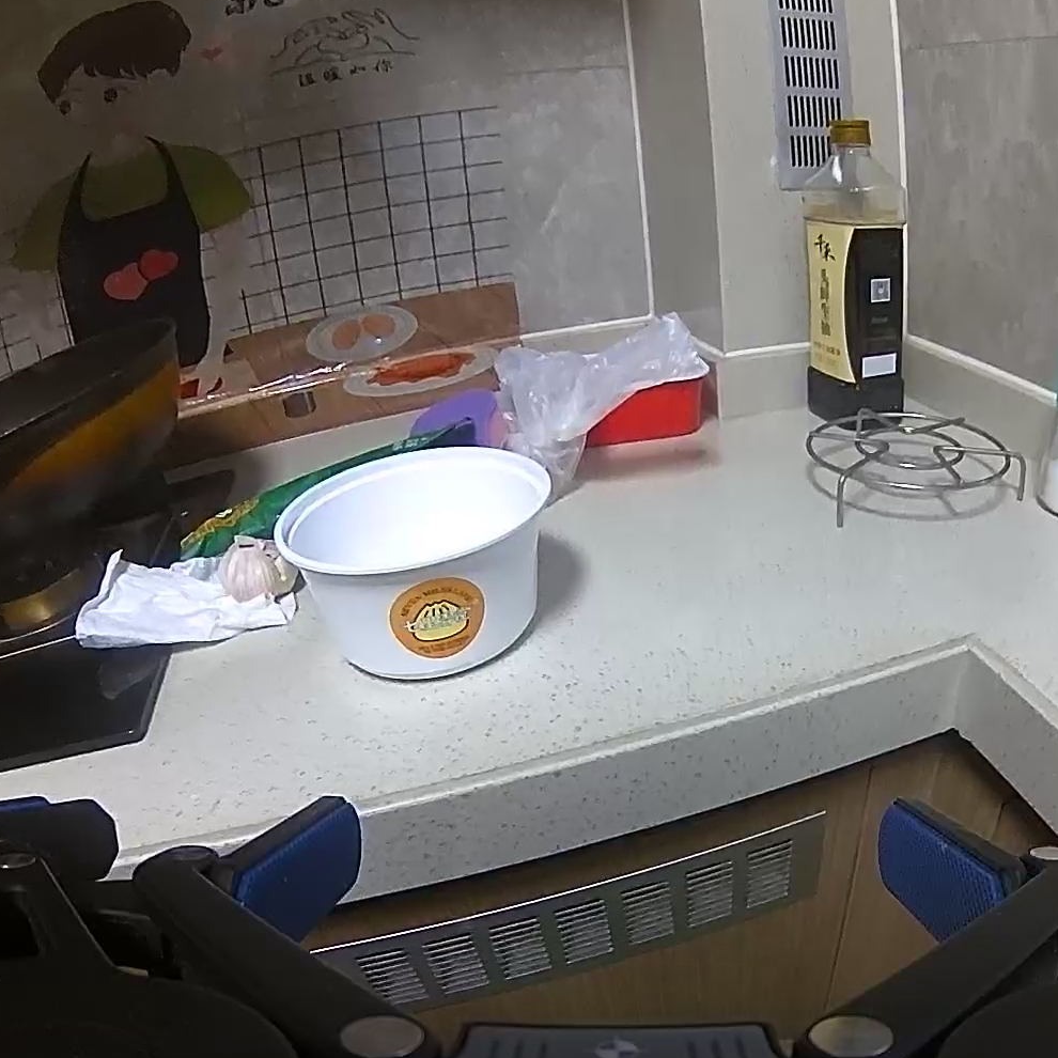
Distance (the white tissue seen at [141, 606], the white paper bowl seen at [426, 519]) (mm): 199
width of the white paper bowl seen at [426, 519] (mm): 118
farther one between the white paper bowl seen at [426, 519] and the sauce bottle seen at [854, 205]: sauce bottle
